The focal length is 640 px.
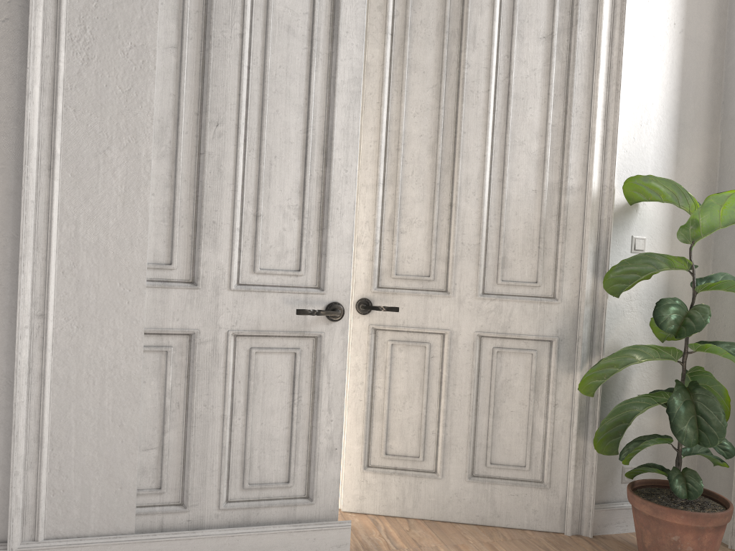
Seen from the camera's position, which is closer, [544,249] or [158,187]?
[158,187]

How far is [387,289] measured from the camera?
2998 millimetres

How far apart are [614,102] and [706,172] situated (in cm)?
62

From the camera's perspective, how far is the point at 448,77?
2.96 m

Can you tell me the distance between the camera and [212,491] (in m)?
2.46

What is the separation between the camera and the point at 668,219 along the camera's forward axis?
3001mm

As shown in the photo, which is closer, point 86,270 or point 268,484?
point 86,270

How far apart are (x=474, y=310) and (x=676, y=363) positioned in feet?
3.36

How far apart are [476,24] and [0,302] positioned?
2284mm

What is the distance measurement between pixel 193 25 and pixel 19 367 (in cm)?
139

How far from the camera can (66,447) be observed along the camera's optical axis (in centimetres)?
229

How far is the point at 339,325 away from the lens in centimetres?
258

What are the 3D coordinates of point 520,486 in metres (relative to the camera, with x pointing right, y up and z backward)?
(0.71, -0.94, -2.93)

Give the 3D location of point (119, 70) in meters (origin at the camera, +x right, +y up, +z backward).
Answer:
(-0.89, 0.76, -2.29)

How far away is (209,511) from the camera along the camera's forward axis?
96.9 inches

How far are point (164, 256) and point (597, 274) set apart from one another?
6.14ft

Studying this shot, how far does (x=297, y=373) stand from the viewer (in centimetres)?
255

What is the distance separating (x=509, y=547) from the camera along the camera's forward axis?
9.01 feet

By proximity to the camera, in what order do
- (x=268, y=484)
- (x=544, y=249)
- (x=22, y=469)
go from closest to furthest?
(x=22, y=469) → (x=268, y=484) → (x=544, y=249)

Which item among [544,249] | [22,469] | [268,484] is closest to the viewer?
[22,469]

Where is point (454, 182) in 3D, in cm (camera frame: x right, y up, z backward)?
(40, 46, -296)

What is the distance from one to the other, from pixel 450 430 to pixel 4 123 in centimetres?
219

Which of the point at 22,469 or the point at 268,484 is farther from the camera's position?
the point at 268,484
